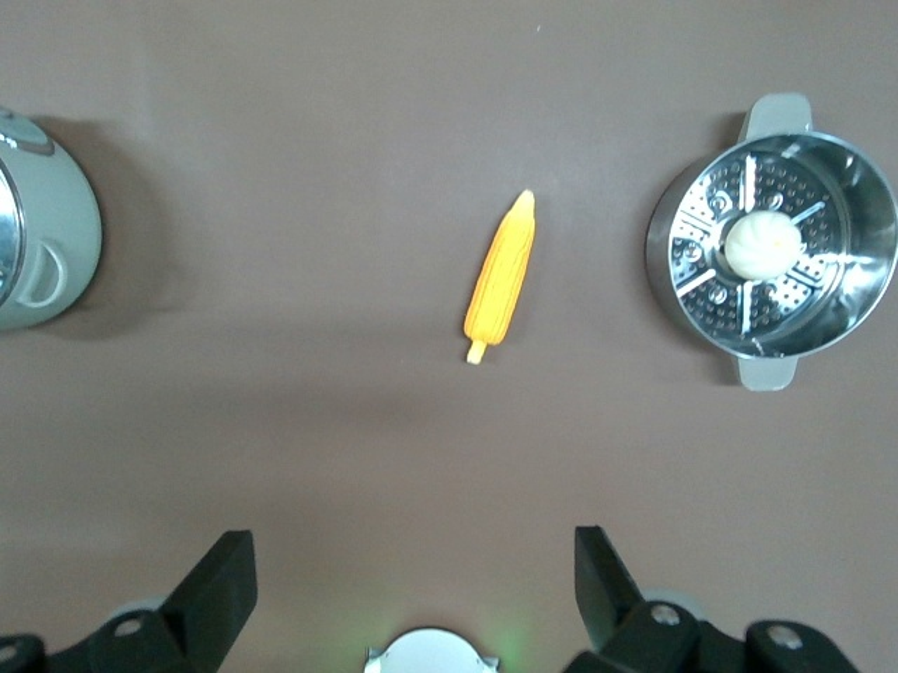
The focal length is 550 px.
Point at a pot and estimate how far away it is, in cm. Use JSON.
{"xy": [51, 237], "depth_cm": 56.1}
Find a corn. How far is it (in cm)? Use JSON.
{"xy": [500, 281], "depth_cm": 61.5}
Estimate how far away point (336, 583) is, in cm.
73.0
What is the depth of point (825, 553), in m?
0.698
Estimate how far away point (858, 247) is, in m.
0.594
